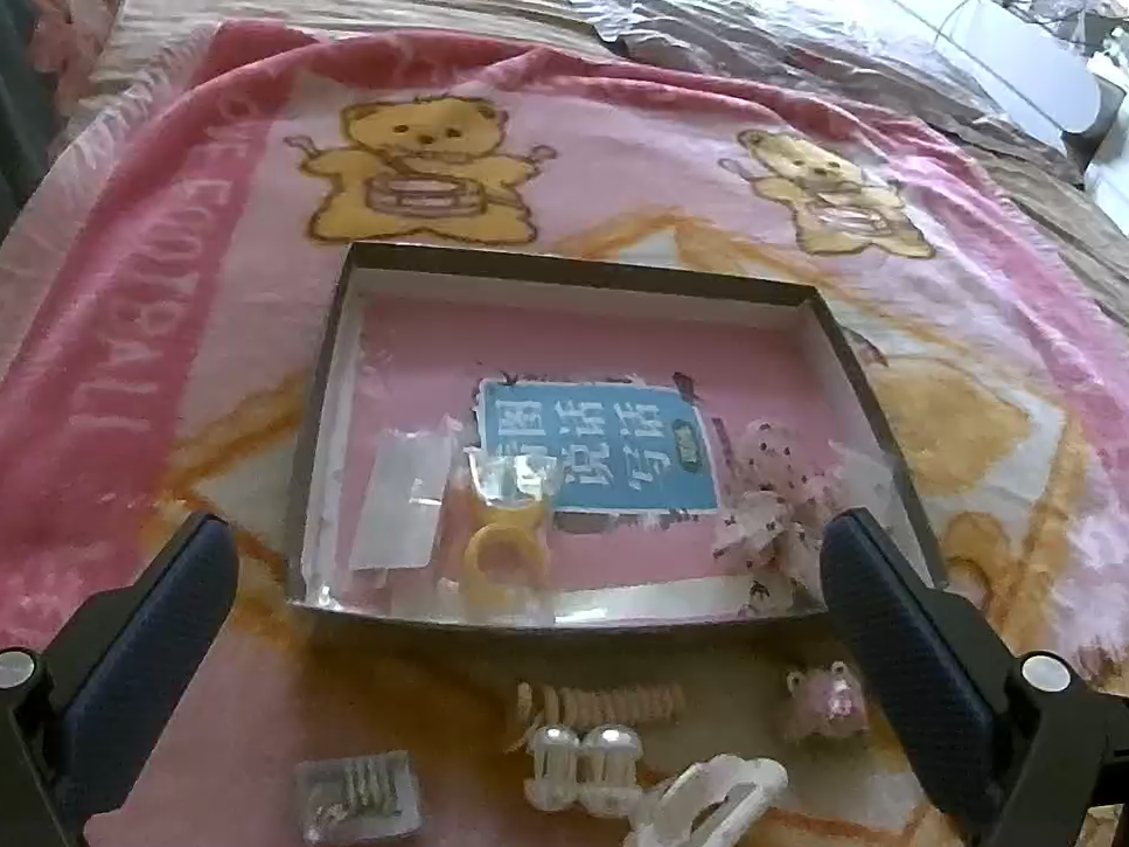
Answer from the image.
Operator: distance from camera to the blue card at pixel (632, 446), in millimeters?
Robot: roughly 369 millimeters
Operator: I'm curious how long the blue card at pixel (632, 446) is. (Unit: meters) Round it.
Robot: roughly 0.12 meters
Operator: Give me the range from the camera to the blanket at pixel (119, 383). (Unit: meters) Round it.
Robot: roughly 0.35 meters
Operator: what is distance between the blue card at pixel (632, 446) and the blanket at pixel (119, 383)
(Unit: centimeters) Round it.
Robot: roughly 28 centimeters
